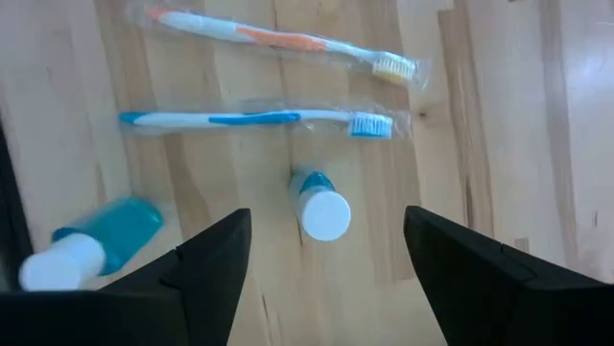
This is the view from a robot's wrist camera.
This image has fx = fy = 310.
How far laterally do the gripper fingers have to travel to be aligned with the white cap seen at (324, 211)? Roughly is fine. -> Roughly 2 mm to the left.
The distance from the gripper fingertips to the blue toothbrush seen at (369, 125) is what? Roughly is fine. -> Something like 123 mm.
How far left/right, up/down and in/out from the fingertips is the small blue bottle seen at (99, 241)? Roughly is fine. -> The move is 109 mm to the left, 28 mm down and 31 mm forward.
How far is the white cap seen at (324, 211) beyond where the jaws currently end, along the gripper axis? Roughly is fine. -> About 29 mm.
